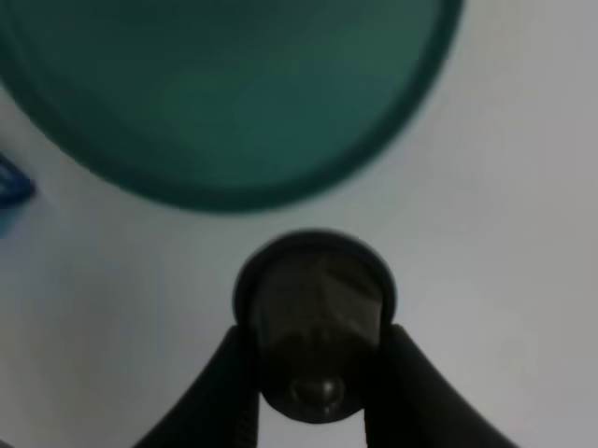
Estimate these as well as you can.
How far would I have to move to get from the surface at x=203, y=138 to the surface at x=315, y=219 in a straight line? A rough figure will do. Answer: 74 mm
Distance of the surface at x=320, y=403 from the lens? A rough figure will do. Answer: 100 mm
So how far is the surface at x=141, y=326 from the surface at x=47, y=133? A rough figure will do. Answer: 114 mm
